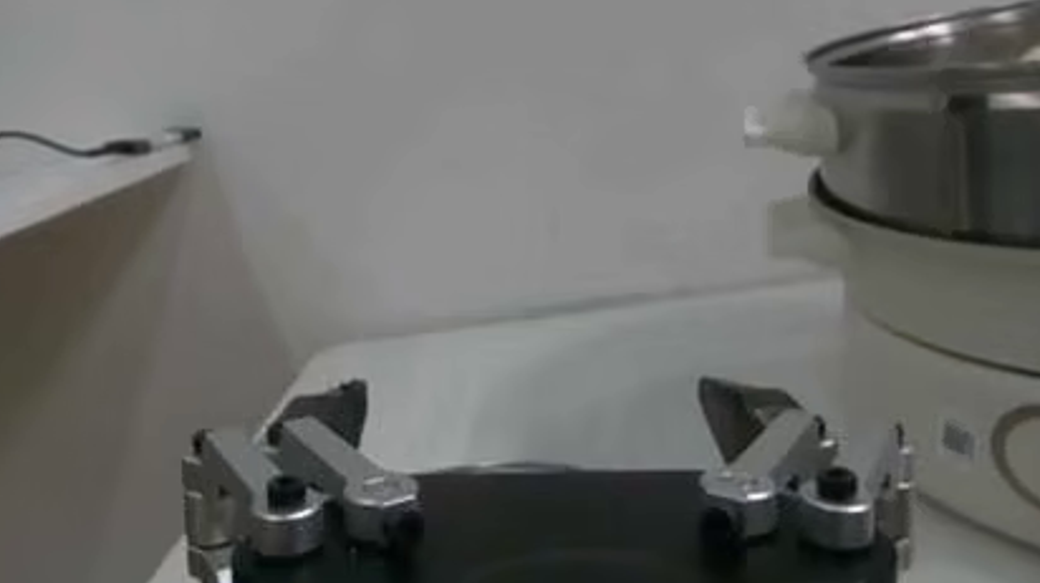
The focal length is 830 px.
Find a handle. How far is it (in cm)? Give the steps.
Pixel: (791, 124)
Edges: (745, 123), (836, 123)
Apparent size = 836 − 745 = 91 px
Physical size ≈ 4.5 cm
Distance = focal length × physical size / apparent size = 830 × 4.5 / 91 = 41.0 cm
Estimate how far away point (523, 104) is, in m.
0.72
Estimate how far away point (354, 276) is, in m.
0.78
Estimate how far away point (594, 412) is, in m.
0.56
